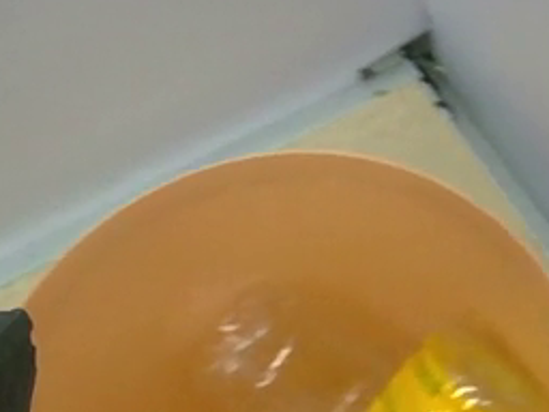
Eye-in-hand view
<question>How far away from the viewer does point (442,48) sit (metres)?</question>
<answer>0.714 metres</answer>
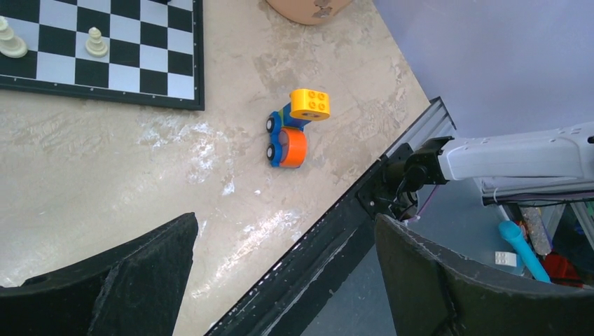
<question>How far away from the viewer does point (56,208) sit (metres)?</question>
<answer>0.354 metres</answer>
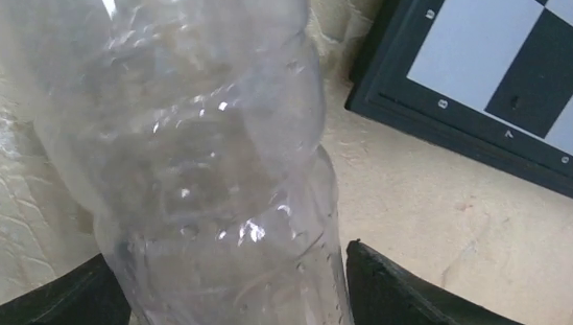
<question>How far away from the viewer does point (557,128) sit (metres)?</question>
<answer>0.178 metres</answer>
